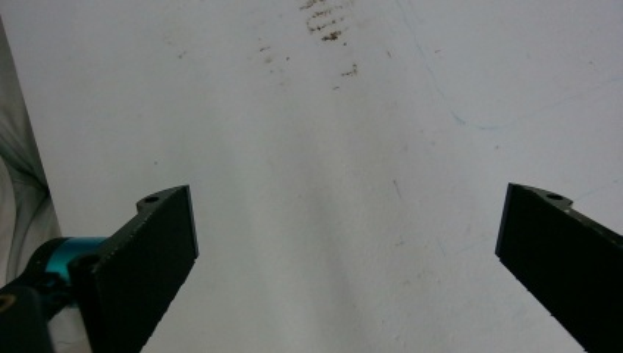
[request] what's the real distance point (x=620, y=202) to point (x=116, y=240)
Answer in cm.
[reply] 32.6
[request] Tell me the distance from the camera to point (x=332, y=318). Answer in cm.
[reply] 22.3
[request] Estimate depth: point (x=213, y=46). Answer in cm.
[reply] 25.2
[request] What depth does the camera see point (x=160, y=119) at (cm)?
[reply] 24.2
[request] Not the pixel distance, the real one: how far is point (x=160, y=119) from point (x=375, y=103) (cm)?
[reply] 16.5
[request] How far into the scene is point (x=116, y=240), counting from the camera (cm)?
[reply] 6.6
